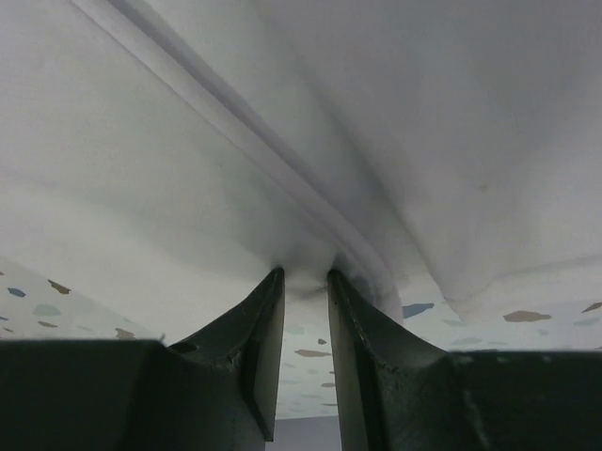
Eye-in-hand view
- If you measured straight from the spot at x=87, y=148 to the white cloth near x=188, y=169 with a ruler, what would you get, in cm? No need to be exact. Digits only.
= 3
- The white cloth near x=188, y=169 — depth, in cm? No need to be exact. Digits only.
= 11
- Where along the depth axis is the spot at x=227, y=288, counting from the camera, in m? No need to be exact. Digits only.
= 0.17
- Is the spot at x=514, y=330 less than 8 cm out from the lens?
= no
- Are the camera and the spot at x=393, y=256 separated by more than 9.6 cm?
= yes
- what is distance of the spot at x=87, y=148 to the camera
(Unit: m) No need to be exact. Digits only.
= 0.11
